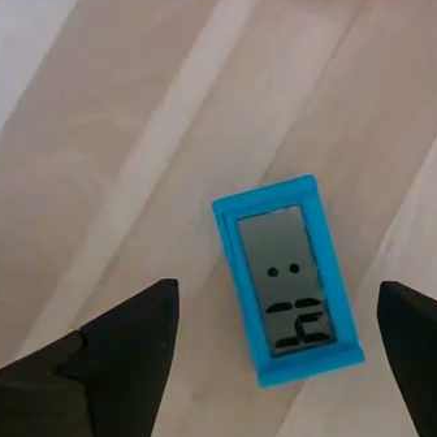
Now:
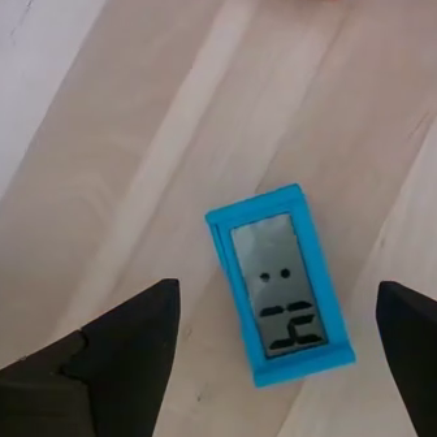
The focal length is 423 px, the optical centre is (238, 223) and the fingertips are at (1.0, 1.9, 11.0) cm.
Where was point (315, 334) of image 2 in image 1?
[323, 332]
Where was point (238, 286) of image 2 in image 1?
[244, 280]
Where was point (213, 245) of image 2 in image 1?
[219, 235]
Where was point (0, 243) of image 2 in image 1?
out of view
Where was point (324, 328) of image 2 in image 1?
[333, 326]
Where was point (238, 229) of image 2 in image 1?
[246, 220]
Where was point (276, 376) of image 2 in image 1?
[281, 376]
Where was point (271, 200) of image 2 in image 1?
[283, 191]
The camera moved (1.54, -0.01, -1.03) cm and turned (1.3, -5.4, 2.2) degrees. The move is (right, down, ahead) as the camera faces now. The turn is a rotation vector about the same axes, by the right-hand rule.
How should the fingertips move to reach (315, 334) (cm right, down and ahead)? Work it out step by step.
Same point in image 1: (323, 332)
Lens distortion: small
Without the rotation = (323, 332) rotated by (-1.3, 5.4, -2.2) degrees = (371, 341)
Parallax in x = 371 - 315 = 56 px
Pixels from centre = 371 - 238 = 133 px
Depth = (focal length · move right - pixels from centre · move ahead) / parallax = (423 · 1.54 - 133 · (-1.03)) / 56 = (651.42 - (-136.99)) / 56 = 788.41 / 56 = 14.1 cm
Right of the camera = (x - centre x) · depth / focal length = (315 - 238) · 14.1 / 423 = 2.6 cm
Down from the camera = (y - centre y) · depth / focal length = (334 - 223) · 14.1 / 423 = 3.7 cm
From the fingertips = (right, down, depth) - fingertips = (2.6, 3.7, 14.1) - (1.0, 1.9, 11.0) = (1.6, 1.8, 3.1) cm
Between the fingers? no
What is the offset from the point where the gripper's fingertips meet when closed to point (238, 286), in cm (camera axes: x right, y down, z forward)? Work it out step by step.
Same point in image 1: (244, 280)
Lens distortion: small
Without the rotation = (244, 280) rotated by (-1.3, 5.4, -2.2) degrees = (287, 289)
Parallax in x = 287 - 238 = 49 px
Pixels from centre = 287 - 238 = 49 px
Depth = (focal length · move right - pixels from centre · move ahead) / parallax = (423 · 1.54 - 49 · (-1.03)) / 49 = (651.42 - (-50.47)) / 49 = 701.89 / 49 = 14.3 cm
Right of the camera = (x - centre x) · depth / focal length = (238 - 238) · 14.3 / 423 = 0.0 cm
Down from the camera = (y - centre y) · depth / focal length = (286 - 223) · 14.3 / 423 = 2.1 cm
From the fingertips = (right, down, depth) - fingertips = (0.0, 2.1, 14.3) - (1.0, 1.9, 11.0) = (-1.0, 0.2, 3.3) cm
Between the fingers? no
